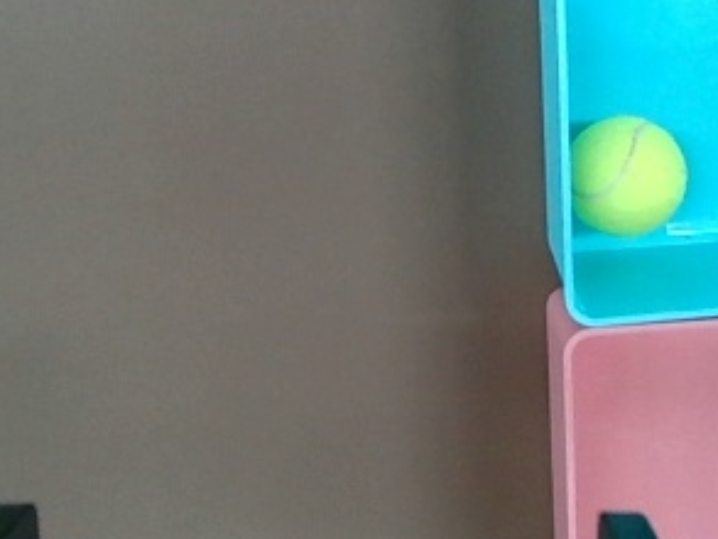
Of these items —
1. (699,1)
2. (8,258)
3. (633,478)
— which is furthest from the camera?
(633,478)

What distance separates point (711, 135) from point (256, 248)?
0.907 ft

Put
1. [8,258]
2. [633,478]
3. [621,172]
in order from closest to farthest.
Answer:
[621,172] < [8,258] < [633,478]

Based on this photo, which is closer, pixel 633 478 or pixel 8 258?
pixel 8 258

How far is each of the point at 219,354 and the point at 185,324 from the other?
2.7cm

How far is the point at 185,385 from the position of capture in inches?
23.11

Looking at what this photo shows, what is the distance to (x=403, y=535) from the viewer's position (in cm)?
61.3

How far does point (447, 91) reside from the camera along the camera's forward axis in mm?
538

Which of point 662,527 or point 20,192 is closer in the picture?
point 20,192

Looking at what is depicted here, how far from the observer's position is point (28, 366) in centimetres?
58.4

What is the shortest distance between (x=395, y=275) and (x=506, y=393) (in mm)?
101

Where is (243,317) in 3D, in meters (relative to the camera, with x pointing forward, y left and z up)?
(0.575, 0.068, -0.028)

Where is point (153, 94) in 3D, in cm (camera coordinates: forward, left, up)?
(53.9, 11.7, 10.1)

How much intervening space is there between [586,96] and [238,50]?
0.202m

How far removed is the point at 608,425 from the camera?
0.594 m

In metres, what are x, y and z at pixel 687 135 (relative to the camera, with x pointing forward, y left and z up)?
(0.547, -0.193, 0.079)

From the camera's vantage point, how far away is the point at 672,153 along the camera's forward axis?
499mm

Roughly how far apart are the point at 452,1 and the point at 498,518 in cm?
32.1

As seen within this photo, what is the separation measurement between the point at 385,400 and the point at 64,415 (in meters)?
0.196

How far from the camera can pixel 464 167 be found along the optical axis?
550 millimetres

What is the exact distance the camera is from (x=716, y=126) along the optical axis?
545 mm

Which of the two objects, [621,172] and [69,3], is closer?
[621,172]

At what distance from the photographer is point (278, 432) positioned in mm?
595
